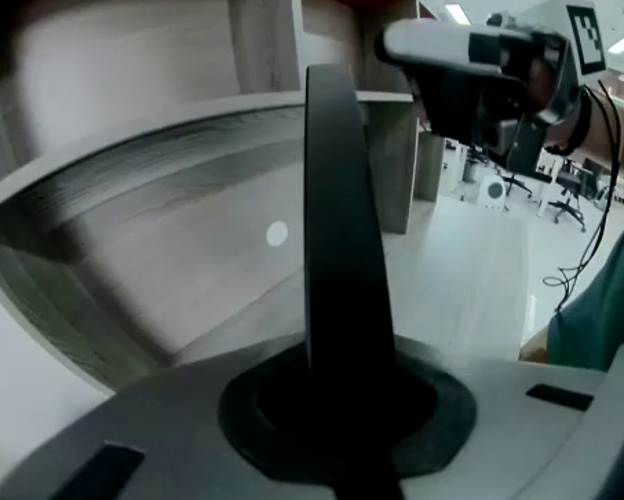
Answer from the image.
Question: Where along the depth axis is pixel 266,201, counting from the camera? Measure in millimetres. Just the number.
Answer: 364

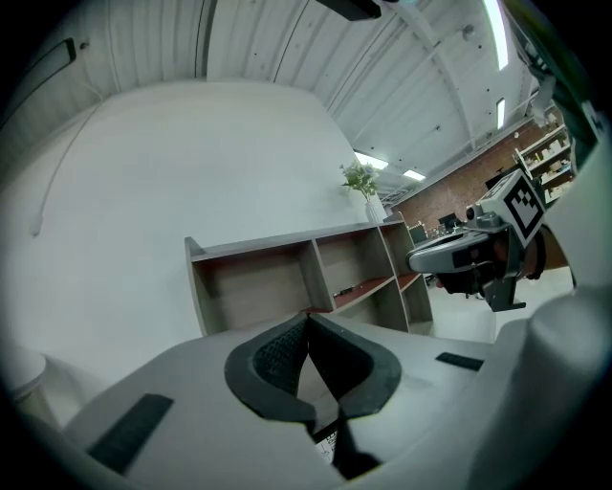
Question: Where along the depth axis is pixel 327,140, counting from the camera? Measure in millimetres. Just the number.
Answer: 871

